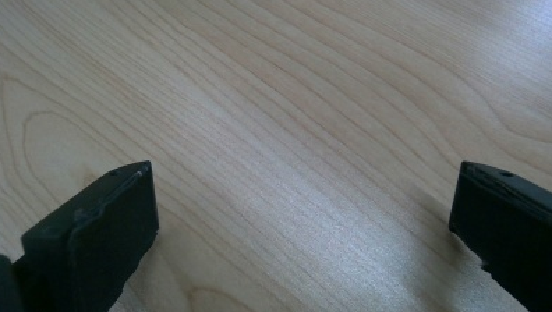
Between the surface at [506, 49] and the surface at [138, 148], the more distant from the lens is the surface at [506, 49].
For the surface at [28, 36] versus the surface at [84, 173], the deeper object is the surface at [28, 36].
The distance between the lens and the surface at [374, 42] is 13.9 cm.
